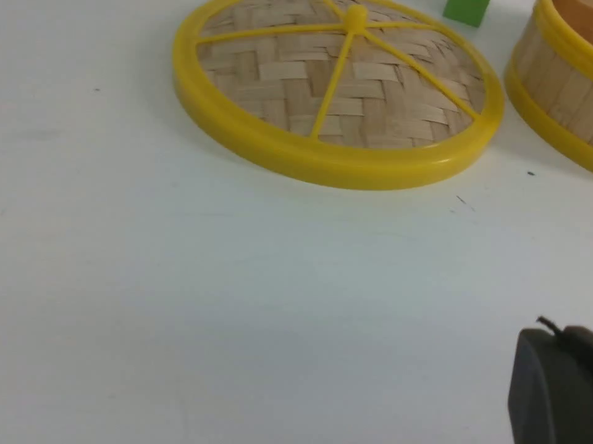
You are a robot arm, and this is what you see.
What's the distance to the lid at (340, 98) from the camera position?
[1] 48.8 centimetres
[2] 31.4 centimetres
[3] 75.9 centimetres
2
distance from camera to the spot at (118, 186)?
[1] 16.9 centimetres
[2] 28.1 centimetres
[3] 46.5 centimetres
2
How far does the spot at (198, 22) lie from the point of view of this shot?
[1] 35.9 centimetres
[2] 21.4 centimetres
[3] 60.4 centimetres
1
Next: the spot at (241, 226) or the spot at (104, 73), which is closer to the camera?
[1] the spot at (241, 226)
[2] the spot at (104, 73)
1
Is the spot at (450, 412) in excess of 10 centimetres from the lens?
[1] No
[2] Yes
2
